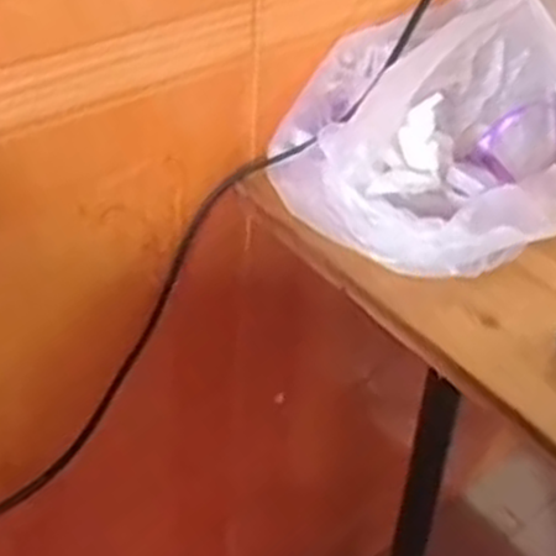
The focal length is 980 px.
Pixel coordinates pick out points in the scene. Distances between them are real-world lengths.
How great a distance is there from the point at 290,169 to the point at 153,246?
0.113m

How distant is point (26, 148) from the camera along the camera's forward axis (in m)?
0.591

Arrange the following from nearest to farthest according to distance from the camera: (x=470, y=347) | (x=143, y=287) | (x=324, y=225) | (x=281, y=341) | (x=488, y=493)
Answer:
(x=470, y=347) < (x=324, y=225) < (x=143, y=287) < (x=281, y=341) < (x=488, y=493)

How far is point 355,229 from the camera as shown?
628mm

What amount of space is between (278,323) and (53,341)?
0.230 meters

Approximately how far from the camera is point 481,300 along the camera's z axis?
0.615 metres

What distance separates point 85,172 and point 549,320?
0.305 metres

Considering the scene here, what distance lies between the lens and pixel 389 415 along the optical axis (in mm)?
1021

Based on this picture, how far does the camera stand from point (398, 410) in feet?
3.327

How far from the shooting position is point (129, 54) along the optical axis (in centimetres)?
60.3

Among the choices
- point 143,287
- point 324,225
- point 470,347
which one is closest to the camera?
point 470,347

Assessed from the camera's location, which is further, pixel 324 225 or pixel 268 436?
pixel 268 436

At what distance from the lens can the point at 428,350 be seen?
0.595 meters

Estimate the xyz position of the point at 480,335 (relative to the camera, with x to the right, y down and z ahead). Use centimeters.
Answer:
(12.3, 3.5, 59.5)

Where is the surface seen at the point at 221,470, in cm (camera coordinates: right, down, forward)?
(-5.3, 18.3, 95.6)

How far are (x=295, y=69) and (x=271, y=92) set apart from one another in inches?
0.94

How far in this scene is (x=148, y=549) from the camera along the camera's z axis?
95.5cm

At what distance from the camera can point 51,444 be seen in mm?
759

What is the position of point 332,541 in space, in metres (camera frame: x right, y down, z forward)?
(0.062, 0.291, 1.105)

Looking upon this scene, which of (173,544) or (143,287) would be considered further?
(173,544)

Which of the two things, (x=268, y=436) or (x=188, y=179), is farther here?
(x=268, y=436)

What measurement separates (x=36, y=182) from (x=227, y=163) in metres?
0.151

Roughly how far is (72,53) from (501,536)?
3.441 ft
